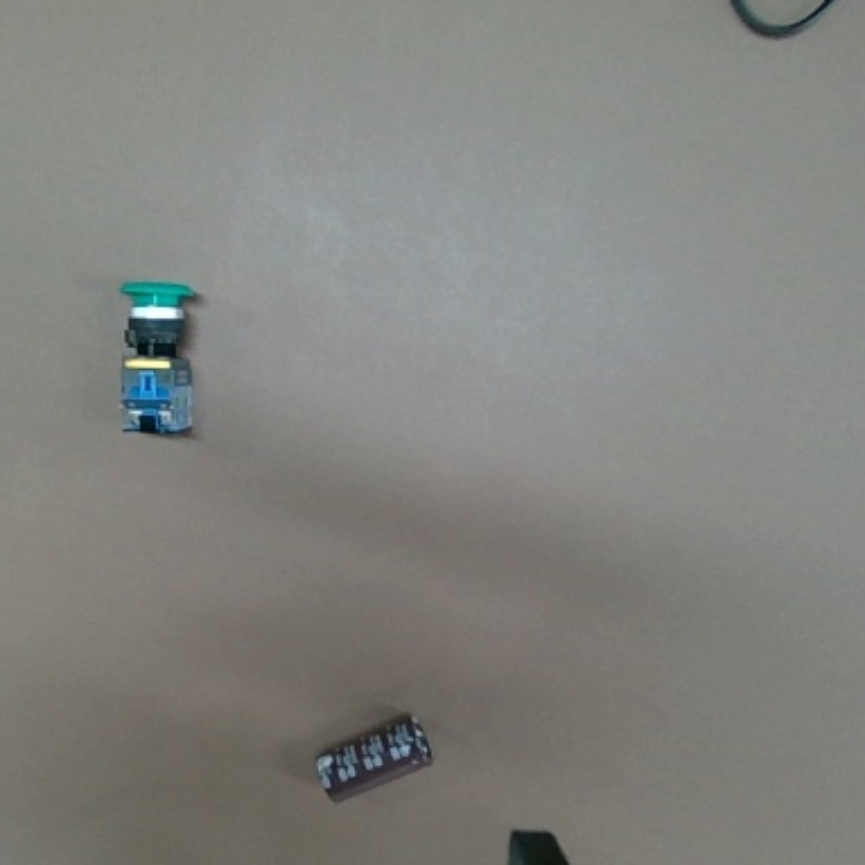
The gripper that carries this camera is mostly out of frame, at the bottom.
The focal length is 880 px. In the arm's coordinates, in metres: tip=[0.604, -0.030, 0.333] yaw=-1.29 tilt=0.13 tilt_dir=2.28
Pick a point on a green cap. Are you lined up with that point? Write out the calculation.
Green cap: at (143, 294)
Where the gripper would land: (362, 538)
Error right in the image ≈ -0.110 m
Error up in the image ≈ 0.134 m
Image right, in the arm's axes = (cos(yaw), sin(yaw)) = (cos(-1.29), sin(-1.29)) = (0.277, -0.961)
Image up, in the arm's axes = (-sin(yaw), cos(yaw)) = (0.961, 0.277)
Move = error right × image right + error up × image up = -0.110 × (0.277, -0.961) + 0.134 × (0.961, 0.277) = (0.098, 0.143) m
Target = tip + move = (0.604, -0.030) + (0.098, 0.143) = (0.702, 0.113) m
Length of the move = √(0.098² + 0.143²) = 0.173 m
Lined up (within 0.02 m)? 0.173 ≥ 0.02, so no
